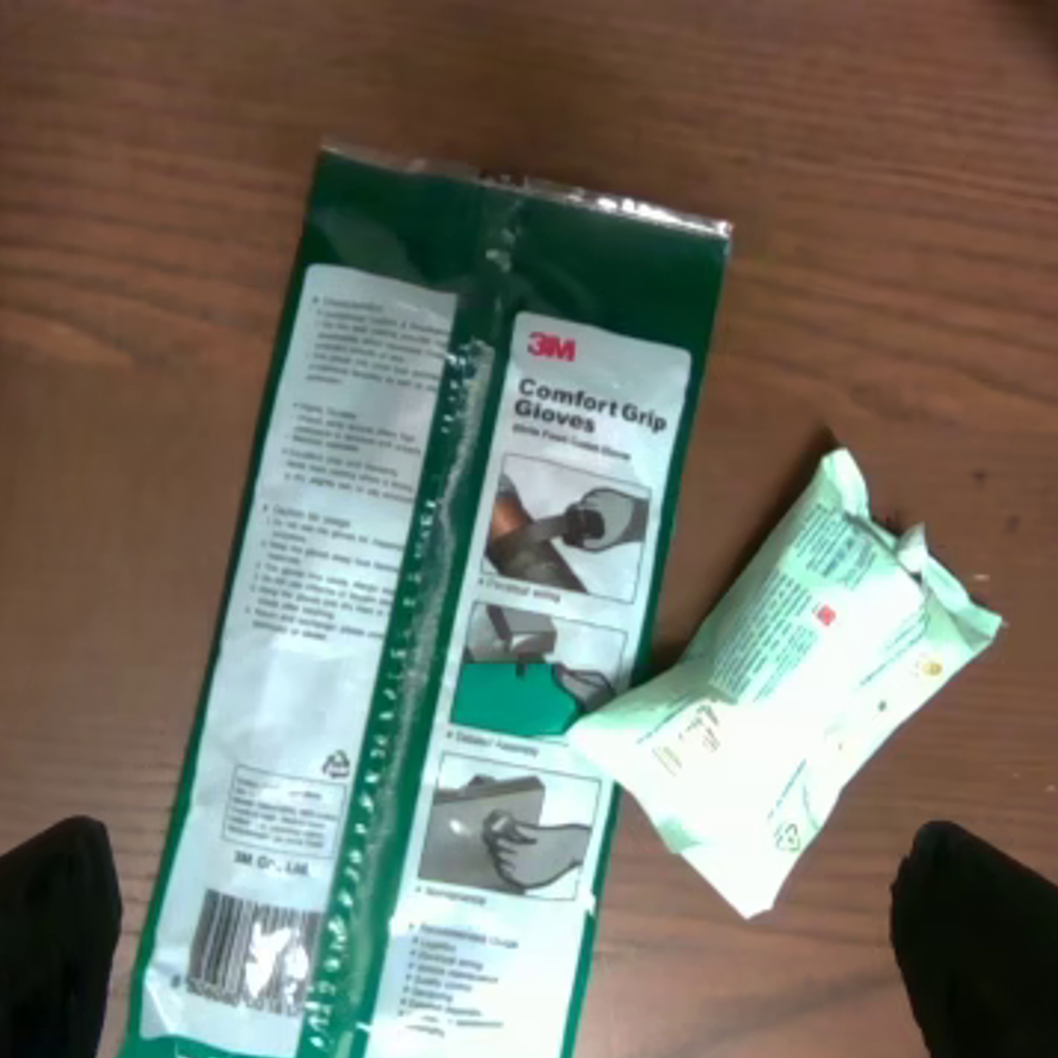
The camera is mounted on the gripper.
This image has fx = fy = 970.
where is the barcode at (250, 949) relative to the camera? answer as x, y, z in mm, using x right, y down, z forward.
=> (-72, 120, 278)
